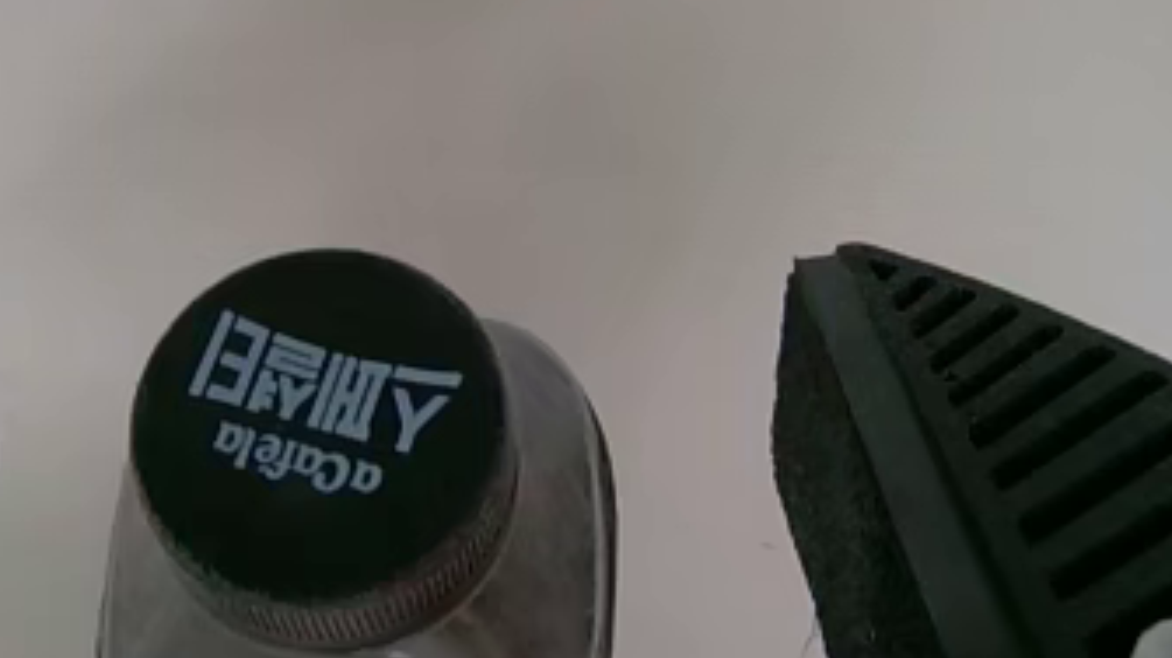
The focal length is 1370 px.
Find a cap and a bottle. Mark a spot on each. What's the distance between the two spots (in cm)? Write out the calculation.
Cap: pixel (320, 442), depth ~ 13.7 cm
Bottle: pixel (358, 558), depth ~ 13.2 cm
Gap in the image plane ~ 1.1 cm
Depth gap = 13.7 - 13.2 = 0.5 cm
Distance = sqrt(gap in the image plane**2 + depth gap**2) = sqrt(1.1**2 + 0.5**2) = 1.2 cm
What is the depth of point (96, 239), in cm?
33.6
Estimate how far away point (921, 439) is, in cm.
9.6
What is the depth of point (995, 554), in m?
0.083
